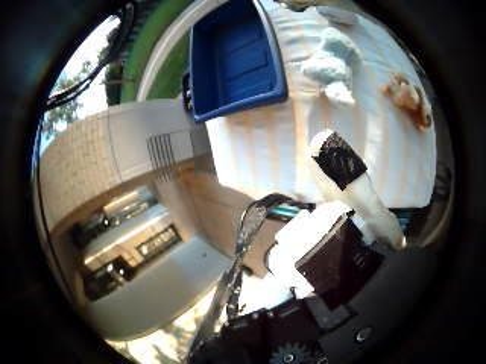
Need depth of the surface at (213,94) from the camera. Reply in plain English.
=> Roughly 27.9 centimetres from the viewpoint.
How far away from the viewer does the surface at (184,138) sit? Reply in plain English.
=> Looks like 128.1 centimetres.
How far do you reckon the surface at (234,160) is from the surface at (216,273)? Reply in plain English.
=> Just about 337.3 centimetres.
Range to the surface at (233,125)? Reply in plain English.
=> About 31.3 centimetres from the camera.
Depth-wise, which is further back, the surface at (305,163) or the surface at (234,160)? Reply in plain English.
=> The surface at (234,160) lies farther out.
